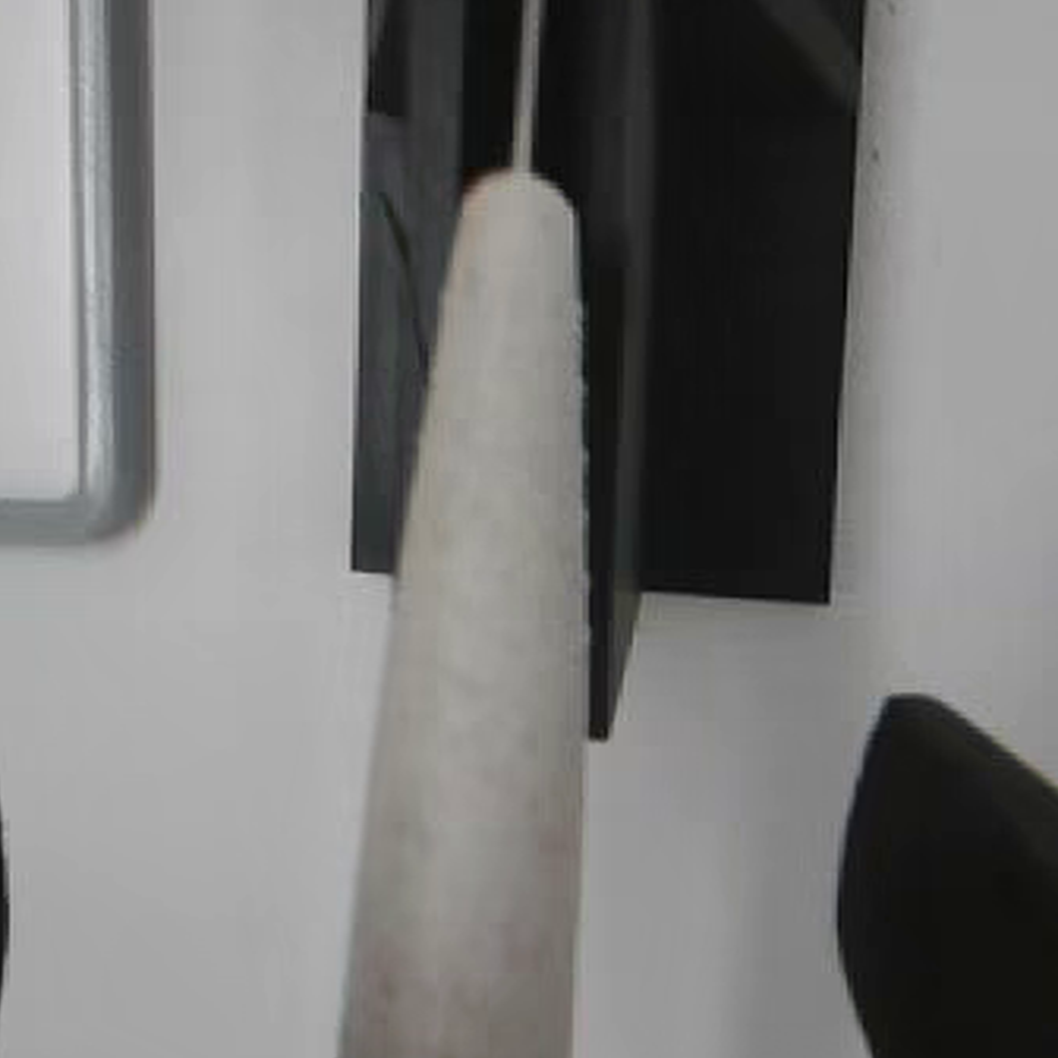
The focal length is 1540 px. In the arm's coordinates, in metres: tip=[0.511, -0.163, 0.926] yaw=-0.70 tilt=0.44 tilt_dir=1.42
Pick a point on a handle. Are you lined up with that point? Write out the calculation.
Handle: pixel (489, 854)
Spot straight below the gripper: (428, 835)
Gap right in the image ≈ 0.006 m
Gap up in the image ≈ 0.000 m
Image right, in the arm's axes = (cos(yaw), sin(yaw)) = (cos(-0.70), sin(-0.70)) = (0.765, -0.644)
Image up, in the arm's axes = (-sin(yaw), cos(yaw)) = (0.644, 0.765)
Move = gap right × image right + gap up × image up = 0.006 × (0.765, -0.644) + 0.000 × (0.644, 0.765) = (0.005, -0.004) m
Target = tip + move = (0.511, -0.163) + (0.005, -0.004) = (0.516, -0.167) m
Distance to move = √(0.005² + (-0.004)²) = 0.006 m
Lined up (within 0.02 m)? 0.006 < 0.02, so yes
